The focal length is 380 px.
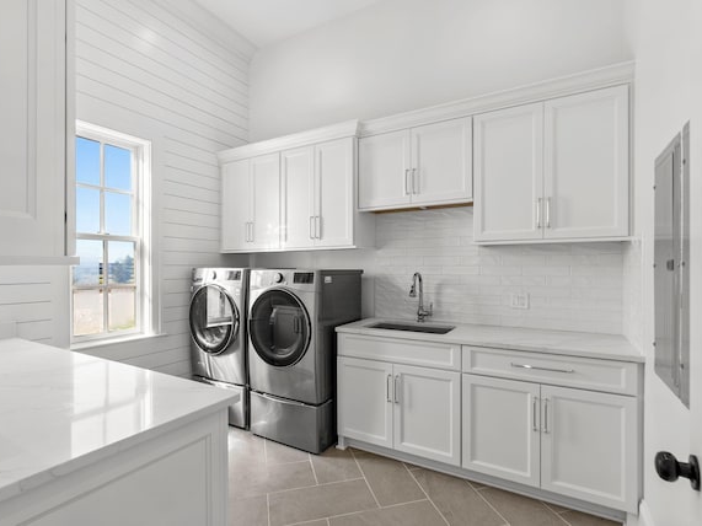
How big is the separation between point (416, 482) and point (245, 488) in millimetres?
1032

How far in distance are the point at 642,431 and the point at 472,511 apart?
3.11 ft

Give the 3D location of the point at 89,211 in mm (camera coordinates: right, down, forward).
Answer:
(-1947, -379, 2877)

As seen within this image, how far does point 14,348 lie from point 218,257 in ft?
6.45

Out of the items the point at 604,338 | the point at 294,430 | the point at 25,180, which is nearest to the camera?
the point at 25,180

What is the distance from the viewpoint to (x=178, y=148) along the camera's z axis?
3.37 meters

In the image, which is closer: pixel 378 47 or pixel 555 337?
pixel 555 337

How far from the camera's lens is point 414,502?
7.09 ft

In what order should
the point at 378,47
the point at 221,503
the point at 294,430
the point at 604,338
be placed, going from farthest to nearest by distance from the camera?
1. the point at 378,47
2. the point at 294,430
3. the point at 604,338
4. the point at 221,503

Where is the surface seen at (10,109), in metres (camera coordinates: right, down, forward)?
(-0.73, -0.33, 0.83)

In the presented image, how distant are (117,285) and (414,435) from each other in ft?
8.22

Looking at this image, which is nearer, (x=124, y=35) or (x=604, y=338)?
(x=604, y=338)

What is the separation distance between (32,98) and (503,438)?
2.47m

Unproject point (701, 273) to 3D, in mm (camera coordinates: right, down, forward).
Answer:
(623, 19, 674)

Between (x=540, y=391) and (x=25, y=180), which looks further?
(x=540, y=391)

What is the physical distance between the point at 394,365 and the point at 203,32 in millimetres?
3406

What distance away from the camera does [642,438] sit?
6.04ft

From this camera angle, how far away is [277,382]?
2883 mm

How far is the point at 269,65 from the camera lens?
395cm

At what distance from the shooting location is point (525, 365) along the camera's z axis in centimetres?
212

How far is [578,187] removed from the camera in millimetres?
2196

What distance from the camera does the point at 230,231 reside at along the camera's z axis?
364cm

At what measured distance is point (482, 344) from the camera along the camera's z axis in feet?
7.33
